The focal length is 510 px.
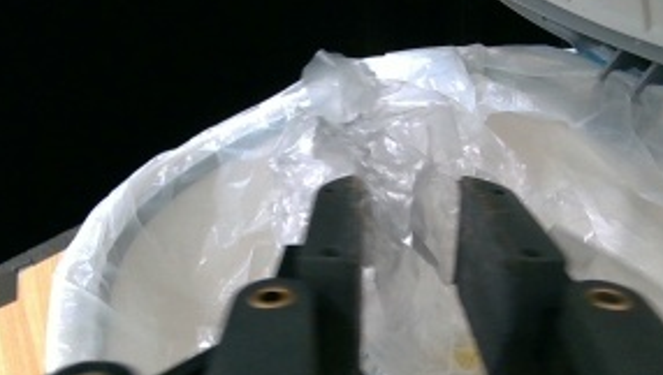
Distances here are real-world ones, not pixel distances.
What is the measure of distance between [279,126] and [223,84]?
105.8 cm

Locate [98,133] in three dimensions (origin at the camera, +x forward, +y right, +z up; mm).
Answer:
(1184, -524, 122)

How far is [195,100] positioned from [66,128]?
11.07 inches

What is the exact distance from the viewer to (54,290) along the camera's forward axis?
0.156m

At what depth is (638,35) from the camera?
0.162m

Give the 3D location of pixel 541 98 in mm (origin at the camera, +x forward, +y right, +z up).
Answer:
(186, 80, 34)

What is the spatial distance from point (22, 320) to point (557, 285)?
536 mm

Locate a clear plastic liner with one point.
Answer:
(620, 193)

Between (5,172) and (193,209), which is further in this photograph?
(5,172)

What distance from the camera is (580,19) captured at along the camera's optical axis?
18.0 centimetres

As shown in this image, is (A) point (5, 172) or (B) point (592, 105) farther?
(A) point (5, 172)

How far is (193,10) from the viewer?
107.7 centimetres

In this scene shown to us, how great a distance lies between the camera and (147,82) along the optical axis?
3.758 feet

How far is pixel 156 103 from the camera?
1187mm

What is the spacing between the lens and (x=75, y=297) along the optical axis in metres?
0.155

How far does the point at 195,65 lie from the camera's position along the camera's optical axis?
1.163m

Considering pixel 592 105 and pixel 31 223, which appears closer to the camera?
pixel 592 105

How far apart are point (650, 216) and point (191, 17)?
3.503 feet
